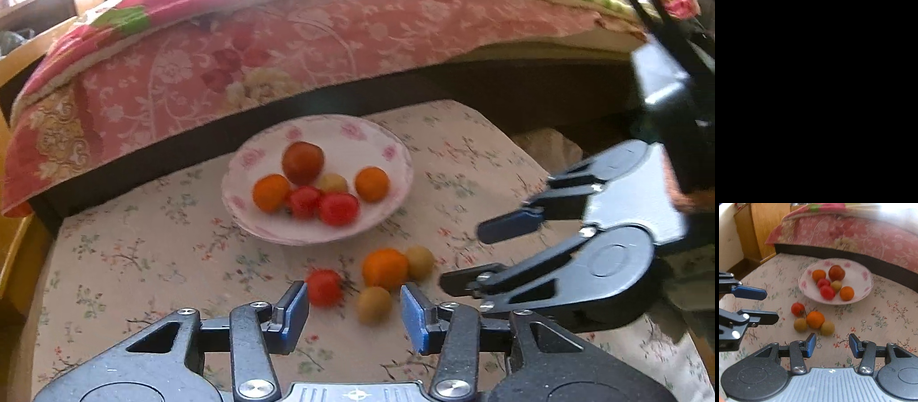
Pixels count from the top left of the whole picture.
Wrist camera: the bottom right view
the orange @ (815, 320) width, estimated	3.2 cm
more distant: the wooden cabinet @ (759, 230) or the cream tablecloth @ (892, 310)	the wooden cabinet
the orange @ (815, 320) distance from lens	20.2 cm
